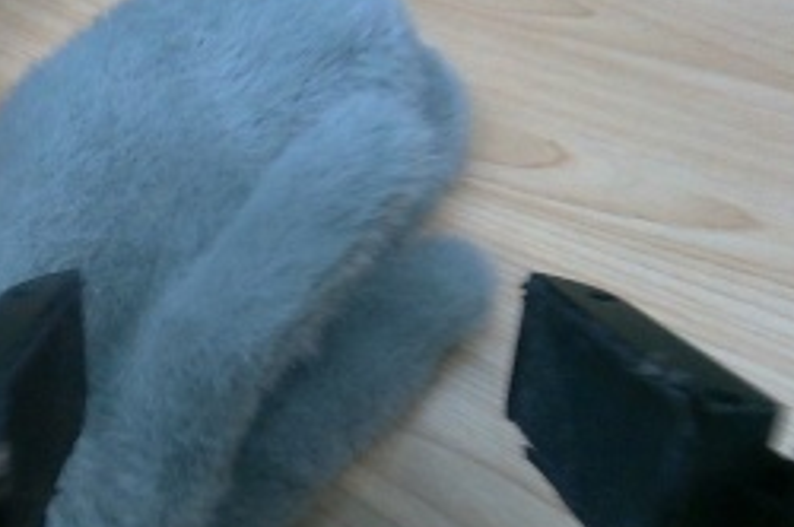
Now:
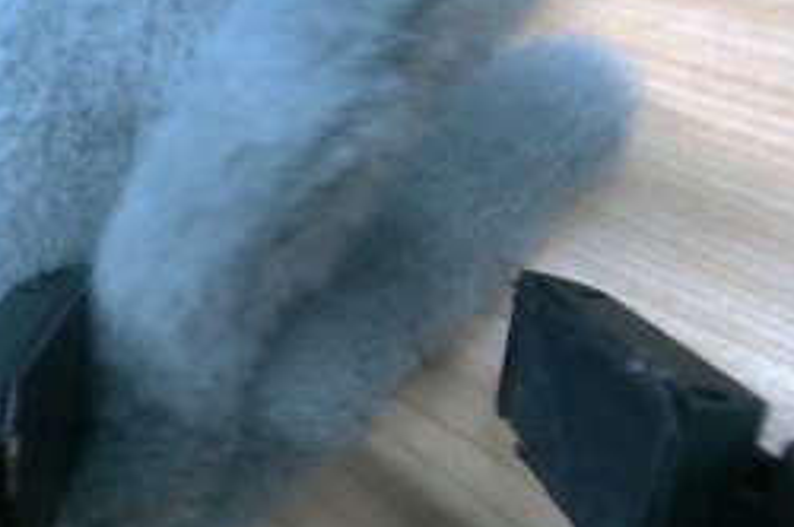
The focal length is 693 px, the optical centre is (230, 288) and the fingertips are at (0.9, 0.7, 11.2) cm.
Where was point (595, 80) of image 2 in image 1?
[468, 267]
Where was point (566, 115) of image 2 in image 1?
[449, 289]
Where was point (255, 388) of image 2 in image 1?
[252, 441]
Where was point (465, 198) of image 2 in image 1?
[384, 342]
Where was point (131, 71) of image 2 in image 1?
[162, 226]
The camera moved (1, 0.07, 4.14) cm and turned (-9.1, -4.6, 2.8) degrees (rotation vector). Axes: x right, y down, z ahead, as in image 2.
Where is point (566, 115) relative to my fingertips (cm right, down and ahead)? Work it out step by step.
Match in image 1: (449, 289)
Lens distortion: small
With the camera's turn undone = (449, 289) rotated by (9.1, 4.6, -2.8) degrees = (513, 164)
Disparity in x = 513 - 566 = -53 px
Pixels from centre = 513 - 230 = 283 px
Depth = (focal length * move right - pixels from centre * move ahead) / disparity = (693 * 1 - 283 * 4.14) / (-53) = (693 - 1171.62) / (-53) = -478.62 / (-53) = 9.0 cm
Right of the camera = (x - centre x) * depth / focal length = (566 - 230) * 9.0 / 693 = 4.4 cm
Down from the camera = (y - centre y) * depth / focal length = (115 - 288) * 9.0 / 693 = -2.2 cm
From the fingertips = (right, down, depth) - fingertips = (4.4, -2.2, 9.0) - (0.9, 0.7, 11.2) = (3.5, -2.9, -2.2) cm
Would the fingertips close on that exact spot? no
